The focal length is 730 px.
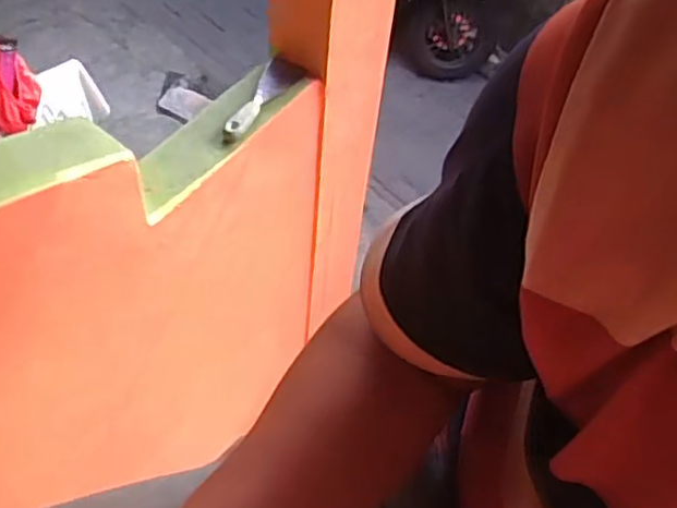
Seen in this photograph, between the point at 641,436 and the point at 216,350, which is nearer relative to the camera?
the point at 641,436

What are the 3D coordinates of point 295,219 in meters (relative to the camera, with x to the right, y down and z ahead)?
(-0.072, -0.058, 1.238)

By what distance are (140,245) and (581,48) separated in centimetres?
84.2

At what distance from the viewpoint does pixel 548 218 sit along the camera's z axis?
210 mm

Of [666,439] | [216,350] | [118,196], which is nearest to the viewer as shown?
[666,439]

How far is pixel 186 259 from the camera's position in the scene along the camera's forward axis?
1.07 meters

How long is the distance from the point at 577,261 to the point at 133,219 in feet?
2.61

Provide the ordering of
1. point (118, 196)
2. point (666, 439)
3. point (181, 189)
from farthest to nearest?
point (181, 189) → point (118, 196) → point (666, 439)

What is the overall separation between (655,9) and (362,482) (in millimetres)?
266

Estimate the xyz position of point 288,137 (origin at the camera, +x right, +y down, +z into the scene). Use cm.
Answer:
(-7.8, -18.1, 113.7)

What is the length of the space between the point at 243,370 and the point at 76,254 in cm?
52.1

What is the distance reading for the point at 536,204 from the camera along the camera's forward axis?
0.695ft

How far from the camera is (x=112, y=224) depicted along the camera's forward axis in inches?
35.57

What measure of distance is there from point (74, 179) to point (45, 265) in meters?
0.13

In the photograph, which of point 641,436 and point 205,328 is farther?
point 205,328

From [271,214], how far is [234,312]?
18.5 centimetres

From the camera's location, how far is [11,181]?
75.5cm

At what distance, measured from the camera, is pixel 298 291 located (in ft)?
4.35

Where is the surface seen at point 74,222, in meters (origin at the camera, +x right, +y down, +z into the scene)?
(-0.311, -0.037, 0.849)

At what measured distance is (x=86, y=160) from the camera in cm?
81.8

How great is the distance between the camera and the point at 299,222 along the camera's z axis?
124.2 cm

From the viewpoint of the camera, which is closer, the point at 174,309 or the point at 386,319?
the point at 386,319

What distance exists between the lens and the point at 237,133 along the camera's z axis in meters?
1.05
